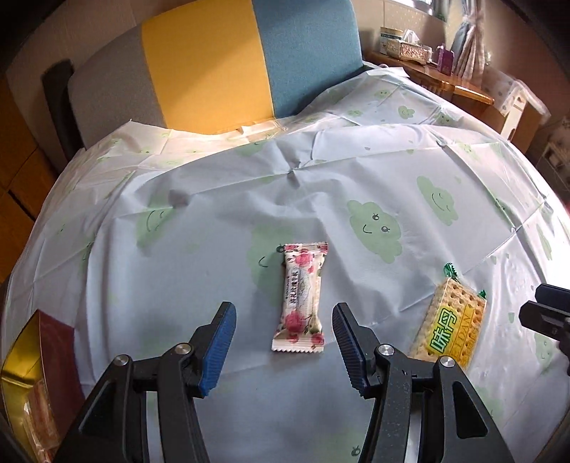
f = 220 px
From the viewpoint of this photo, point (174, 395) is 5.0cm away.
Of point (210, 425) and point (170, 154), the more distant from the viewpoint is point (170, 154).
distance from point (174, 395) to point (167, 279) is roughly 13.4cm
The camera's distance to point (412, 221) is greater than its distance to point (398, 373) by 12.2cm.
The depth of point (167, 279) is 16.6cm.
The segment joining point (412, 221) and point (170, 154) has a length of 52.7cm.
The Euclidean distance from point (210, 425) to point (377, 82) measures 85.2cm.
